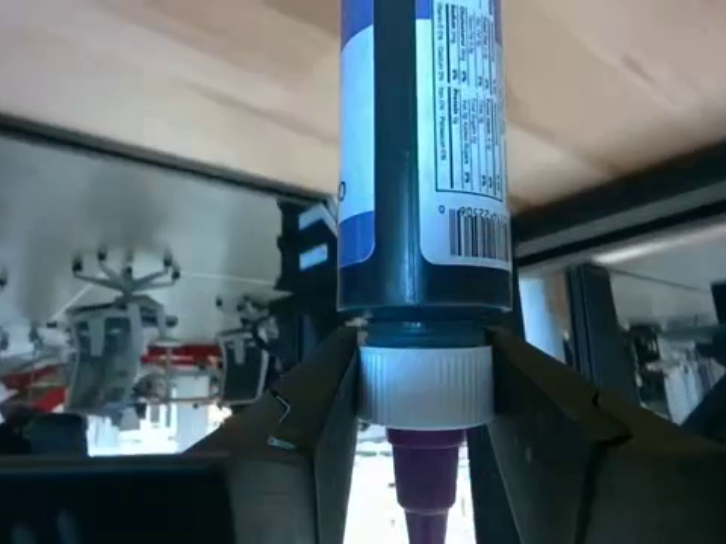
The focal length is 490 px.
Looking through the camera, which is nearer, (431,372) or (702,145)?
(431,372)

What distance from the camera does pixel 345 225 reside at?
9.0 centimetres

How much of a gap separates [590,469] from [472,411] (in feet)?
0.092

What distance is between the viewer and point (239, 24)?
0.138m

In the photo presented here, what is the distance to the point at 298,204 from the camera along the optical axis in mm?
265

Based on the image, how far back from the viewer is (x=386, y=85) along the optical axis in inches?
3.42

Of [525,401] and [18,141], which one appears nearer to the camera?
[525,401]

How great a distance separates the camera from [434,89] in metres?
0.085

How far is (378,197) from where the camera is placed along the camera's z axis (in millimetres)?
86

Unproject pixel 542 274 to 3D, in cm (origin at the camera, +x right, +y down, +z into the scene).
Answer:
(13.1, 0.2, 35.5)

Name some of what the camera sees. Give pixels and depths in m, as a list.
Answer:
- dark bottle (422, 166): 0.084 m

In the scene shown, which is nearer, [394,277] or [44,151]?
[394,277]

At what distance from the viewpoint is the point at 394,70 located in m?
0.086

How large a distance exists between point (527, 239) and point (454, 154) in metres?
0.226

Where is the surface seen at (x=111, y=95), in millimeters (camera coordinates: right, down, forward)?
(-84, -59, 168)

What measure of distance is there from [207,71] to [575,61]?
0.388 ft

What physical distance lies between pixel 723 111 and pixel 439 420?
0.190 meters

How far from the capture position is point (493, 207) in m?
0.087
